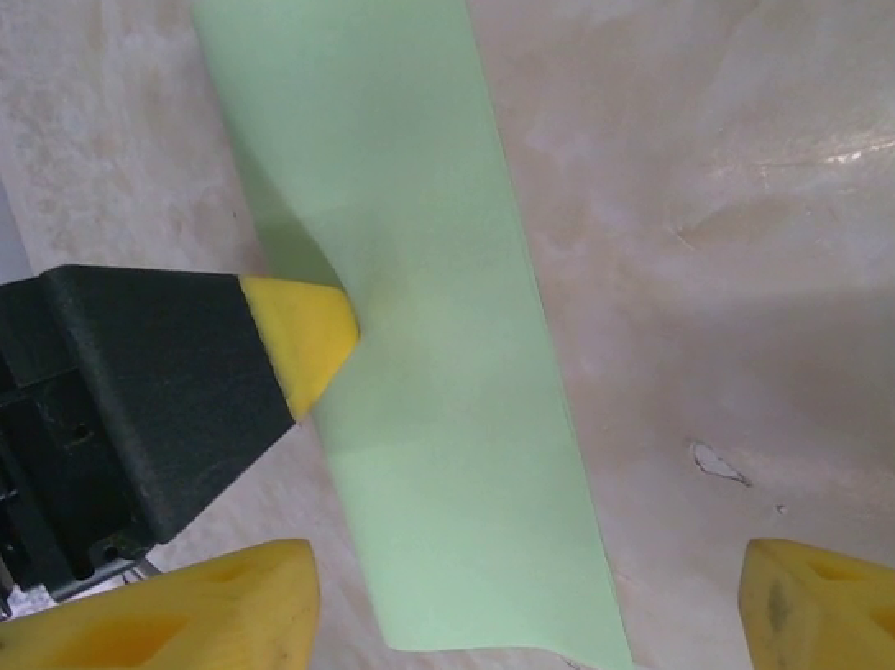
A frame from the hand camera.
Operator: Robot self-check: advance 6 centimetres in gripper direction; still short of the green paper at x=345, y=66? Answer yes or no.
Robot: Yes
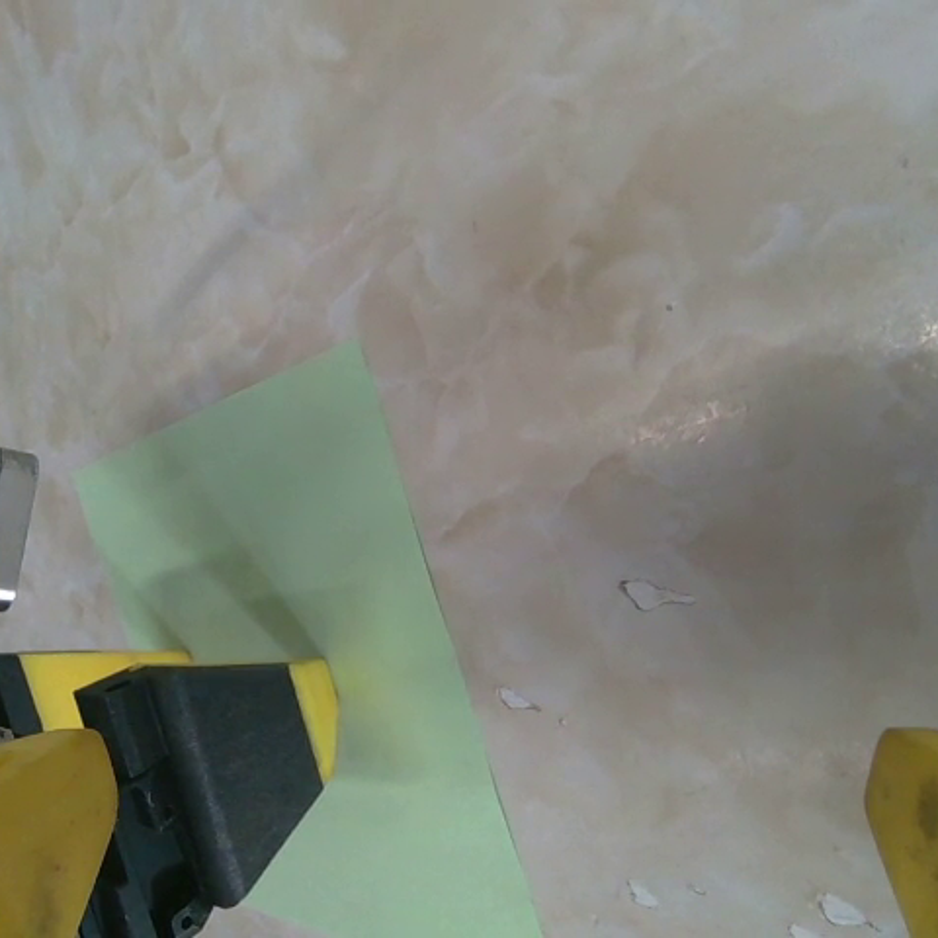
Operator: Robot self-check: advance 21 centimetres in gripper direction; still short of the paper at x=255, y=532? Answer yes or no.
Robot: No
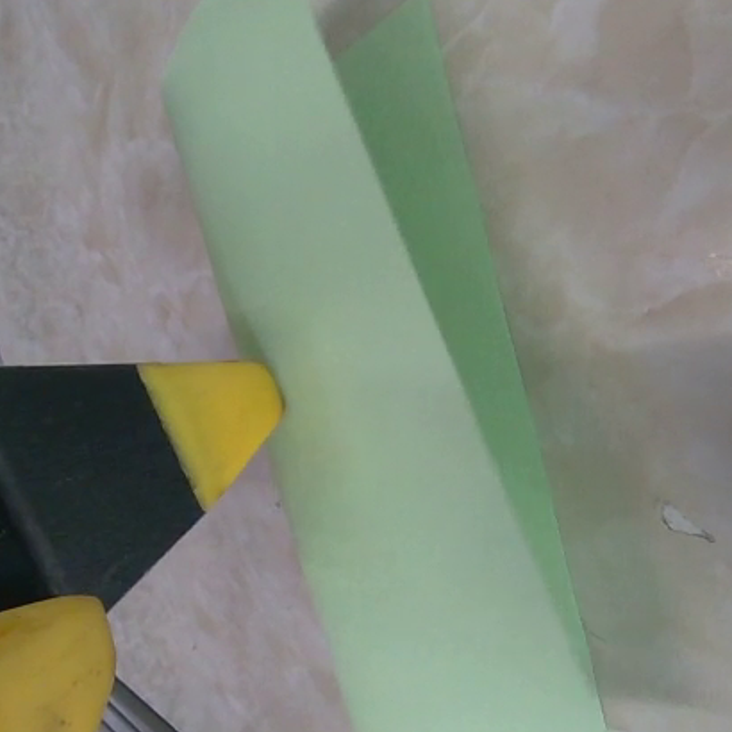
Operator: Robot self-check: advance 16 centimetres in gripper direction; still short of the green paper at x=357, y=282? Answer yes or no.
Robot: No
